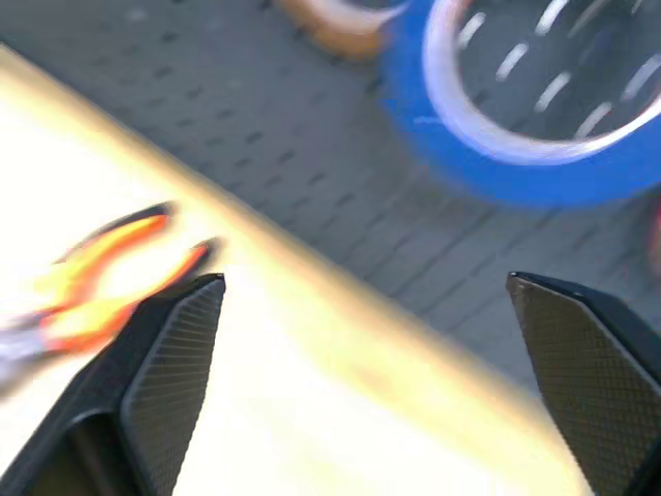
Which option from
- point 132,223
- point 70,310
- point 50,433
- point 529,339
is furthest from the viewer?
point 132,223

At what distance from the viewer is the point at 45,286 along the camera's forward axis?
0.718 ft

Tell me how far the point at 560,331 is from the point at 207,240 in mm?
228

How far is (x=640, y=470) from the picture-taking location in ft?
0.203

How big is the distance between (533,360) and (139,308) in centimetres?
8.5

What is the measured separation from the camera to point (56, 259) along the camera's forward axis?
230mm

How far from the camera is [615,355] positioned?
0.213ft

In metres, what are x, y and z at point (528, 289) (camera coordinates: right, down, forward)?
(0.047, 0.010, 0.093)

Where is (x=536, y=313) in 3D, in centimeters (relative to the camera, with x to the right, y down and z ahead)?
(4.7, 1.5, 9.0)

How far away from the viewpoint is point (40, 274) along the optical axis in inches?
8.74

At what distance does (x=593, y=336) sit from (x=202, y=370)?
0.074 metres

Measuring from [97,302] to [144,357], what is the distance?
0.191 metres

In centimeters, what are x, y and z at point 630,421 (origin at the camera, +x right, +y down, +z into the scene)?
(4.7, 2.7, 6.2)

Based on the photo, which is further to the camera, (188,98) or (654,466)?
(188,98)

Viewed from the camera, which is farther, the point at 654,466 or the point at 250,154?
the point at 250,154

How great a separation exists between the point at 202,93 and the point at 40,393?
18.8 centimetres

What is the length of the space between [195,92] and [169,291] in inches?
8.31

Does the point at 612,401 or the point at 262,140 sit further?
the point at 262,140

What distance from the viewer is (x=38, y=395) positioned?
19.4cm

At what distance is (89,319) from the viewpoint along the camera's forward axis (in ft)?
0.714

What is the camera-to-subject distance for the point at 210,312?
0.296 feet

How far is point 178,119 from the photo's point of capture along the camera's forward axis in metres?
0.275

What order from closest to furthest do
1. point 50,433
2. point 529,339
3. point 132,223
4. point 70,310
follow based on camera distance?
point 50,433
point 529,339
point 70,310
point 132,223
